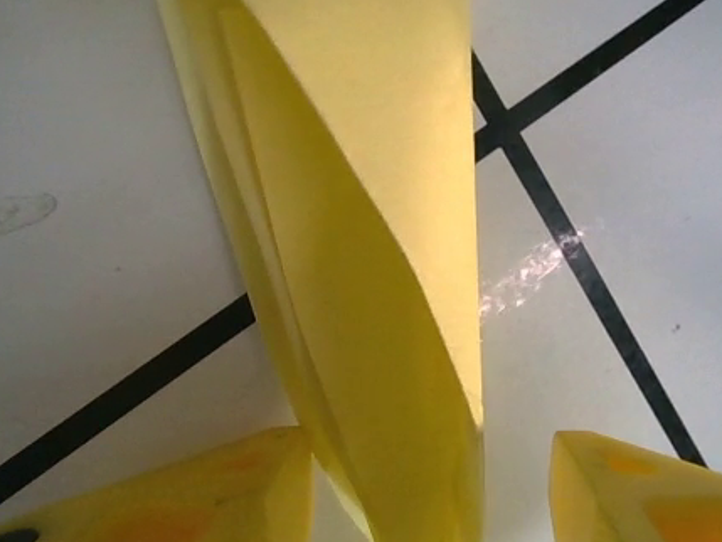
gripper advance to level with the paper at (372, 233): 0.011 meters.
